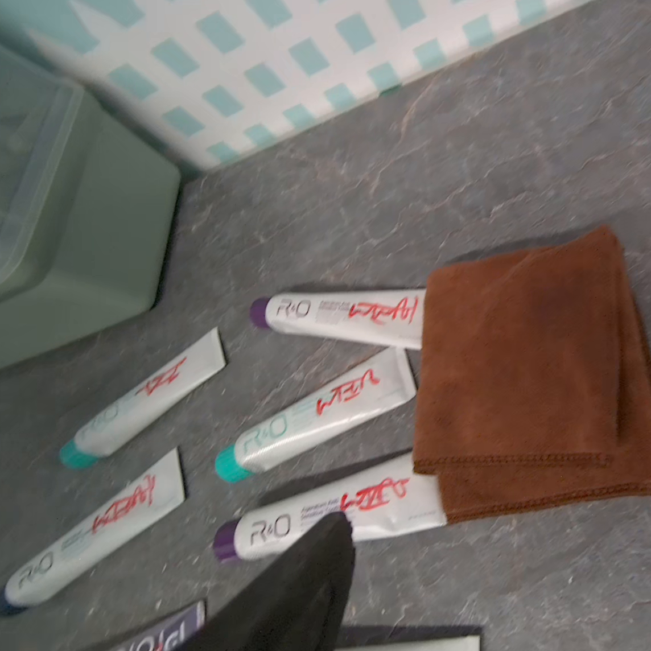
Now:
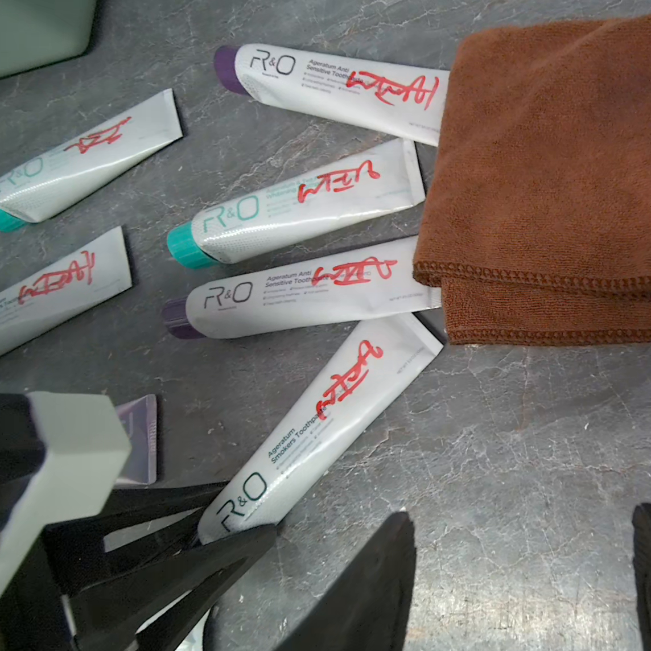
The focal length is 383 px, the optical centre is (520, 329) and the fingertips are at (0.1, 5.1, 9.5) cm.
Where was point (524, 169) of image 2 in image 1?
[487, 369]
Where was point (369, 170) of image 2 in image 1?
[370, 378]
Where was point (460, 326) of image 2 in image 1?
[453, 509]
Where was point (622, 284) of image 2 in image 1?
[572, 458]
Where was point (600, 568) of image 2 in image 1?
out of view
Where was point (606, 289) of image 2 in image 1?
[561, 462]
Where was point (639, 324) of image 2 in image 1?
[595, 484]
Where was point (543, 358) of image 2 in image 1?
[526, 519]
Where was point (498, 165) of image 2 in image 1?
[467, 368]
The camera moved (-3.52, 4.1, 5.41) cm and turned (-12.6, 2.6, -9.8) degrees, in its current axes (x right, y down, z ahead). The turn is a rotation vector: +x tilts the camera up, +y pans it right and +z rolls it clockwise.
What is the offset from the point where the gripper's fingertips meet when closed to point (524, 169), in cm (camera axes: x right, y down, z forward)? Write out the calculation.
In image 1: (487, 369)
Lens distortion: small, but non-square pixels can throw off triangulation
Estimated depth ≈ 20.0 cm
Right of the camera ≈ 0.2 cm
Down from the camera ≈ -7.8 cm
Offset = (right, down, depth) − fingertips = (0.2, -7.8, 20.0) − (0.1, 5.1, 9.5) = (0.1, -12.9, 10.5) cm
Would closing now pinch that exact spot? no
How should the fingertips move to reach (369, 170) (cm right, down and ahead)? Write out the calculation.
In image 1: (370, 378)
Lens distortion: small, but non-square pixels can throw off triangulation
Estimated depth ≈ 23.6 cm
Right of the camera ≈ -9.3 cm
Down from the camera ≈ -9.2 cm
Offset = (right, down, depth) − fingertips = (-9.3, -9.2, 23.6) − (0.1, 5.1, 9.5) = (-9.4, -14.3, 14.1) cm
Would closing now pinch that exact spot? no
